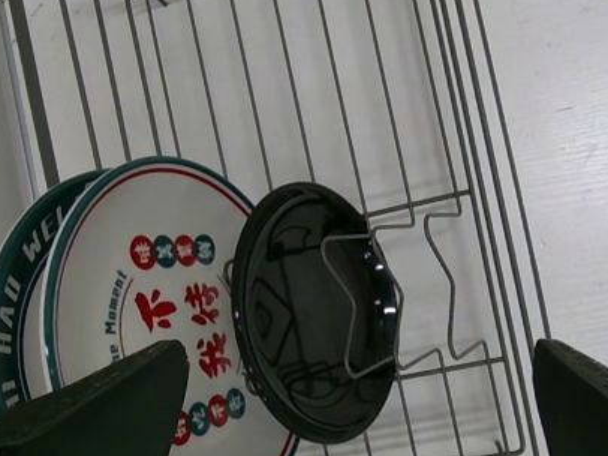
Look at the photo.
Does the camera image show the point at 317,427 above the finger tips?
no

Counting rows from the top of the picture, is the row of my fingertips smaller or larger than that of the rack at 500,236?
larger

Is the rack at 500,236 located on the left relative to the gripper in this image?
no

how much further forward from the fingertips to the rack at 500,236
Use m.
approx. 0.19 metres

